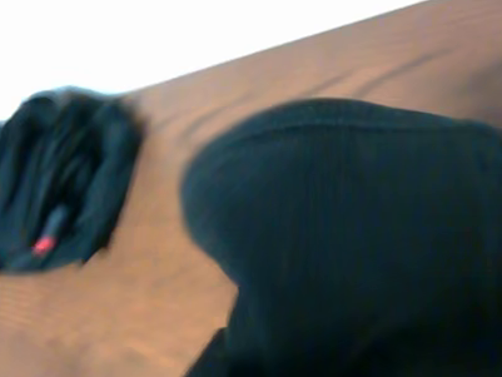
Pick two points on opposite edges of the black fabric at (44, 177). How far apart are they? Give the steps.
Physical size: about 24.2 cm
Edges: (11, 271), (75, 92)
Size in the image = sqrt((75 - 11)^2 + (271 - 92)^2) = 190 px
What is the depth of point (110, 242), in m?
0.487
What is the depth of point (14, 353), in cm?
51.5
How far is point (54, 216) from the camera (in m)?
0.458
